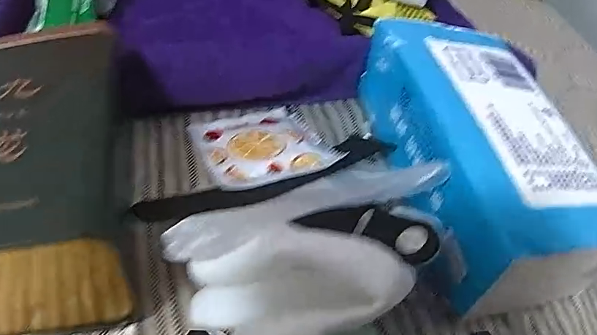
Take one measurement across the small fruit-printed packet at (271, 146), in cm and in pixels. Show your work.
Real size ≈ 6.2 cm
Edge pixels: (201, 159), (317, 138)
Size in the image = sqrt((317 - 201)^2 + (159 - 138)^2) = 118 px
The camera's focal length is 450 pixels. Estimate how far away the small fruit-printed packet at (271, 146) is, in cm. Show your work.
Distance from the camera = focal length * real size / size in the image = 450 * 6.2 / 118 = 23.6 cm
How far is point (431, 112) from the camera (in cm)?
18.9
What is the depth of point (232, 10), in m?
0.29
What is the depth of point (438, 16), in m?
0.32
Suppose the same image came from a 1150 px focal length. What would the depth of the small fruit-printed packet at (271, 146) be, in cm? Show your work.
Distance from the camera = focal length * real size / size in the image = 1150 * 6.2 / 118 = 60.4 cm
